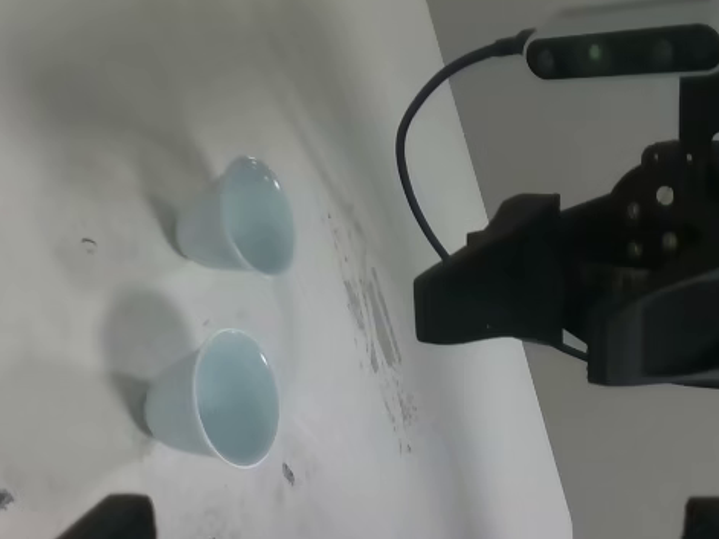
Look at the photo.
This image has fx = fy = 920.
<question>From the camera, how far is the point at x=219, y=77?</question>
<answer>0.500 meters</answer>
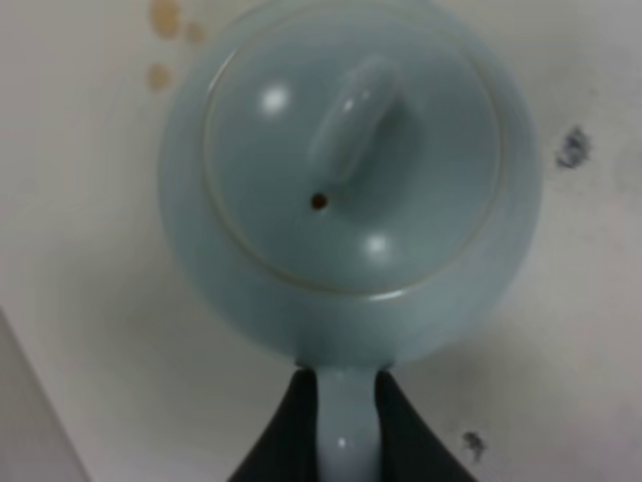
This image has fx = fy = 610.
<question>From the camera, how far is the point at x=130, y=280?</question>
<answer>0.263 meters</answer>
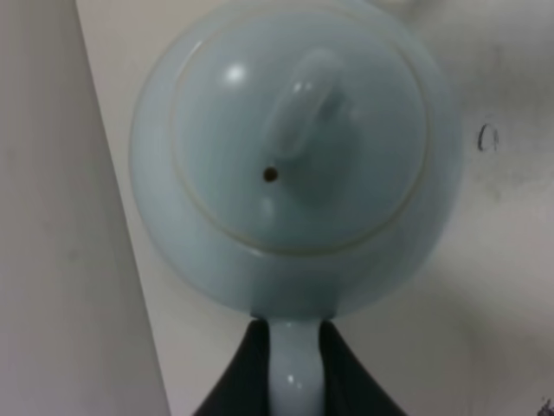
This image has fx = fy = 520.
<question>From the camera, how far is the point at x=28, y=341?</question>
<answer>0.286 meters</answer>
